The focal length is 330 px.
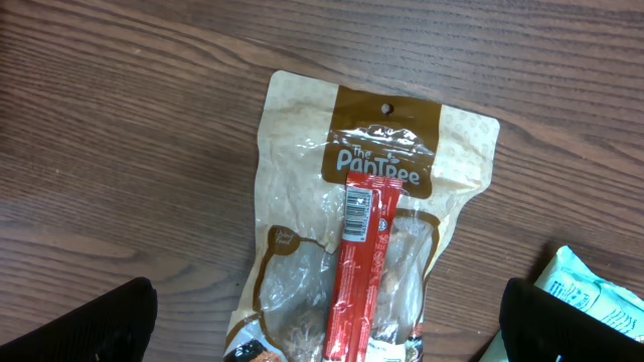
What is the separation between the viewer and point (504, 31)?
0.680 ft

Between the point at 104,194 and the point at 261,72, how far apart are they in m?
0.142

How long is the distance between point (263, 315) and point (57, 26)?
0.232m

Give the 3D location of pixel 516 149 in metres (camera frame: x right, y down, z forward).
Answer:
(0.132, -0.022, 0.222)

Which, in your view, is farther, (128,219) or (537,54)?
(128,219)

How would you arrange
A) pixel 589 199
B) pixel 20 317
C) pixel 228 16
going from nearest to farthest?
pixel 228 16 → pixel 589 199 → pixel 20 317

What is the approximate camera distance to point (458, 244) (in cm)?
23.7

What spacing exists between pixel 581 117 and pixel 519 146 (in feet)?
0.144

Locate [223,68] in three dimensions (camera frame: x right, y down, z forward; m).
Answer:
(-0.065, -0.074, 0.213)

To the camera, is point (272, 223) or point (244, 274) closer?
point (272, 223)

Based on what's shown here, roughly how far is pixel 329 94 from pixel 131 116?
0.135 metres

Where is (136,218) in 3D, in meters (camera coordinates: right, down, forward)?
(-0.135, 0.026, 0.235)

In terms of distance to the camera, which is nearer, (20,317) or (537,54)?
(537,54)

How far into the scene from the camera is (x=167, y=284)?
24.5 cm

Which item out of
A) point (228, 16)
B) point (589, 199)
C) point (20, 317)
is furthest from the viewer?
point (20, 317)

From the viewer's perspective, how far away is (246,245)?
0.238 meters

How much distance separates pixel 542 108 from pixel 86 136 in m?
0.311

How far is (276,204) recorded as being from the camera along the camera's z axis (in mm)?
214

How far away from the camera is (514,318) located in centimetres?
8.7

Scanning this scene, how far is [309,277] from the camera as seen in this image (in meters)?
0.223

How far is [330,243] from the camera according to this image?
21.0cm

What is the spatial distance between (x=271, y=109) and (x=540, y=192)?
0.641ft

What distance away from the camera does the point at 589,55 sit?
21.0cm
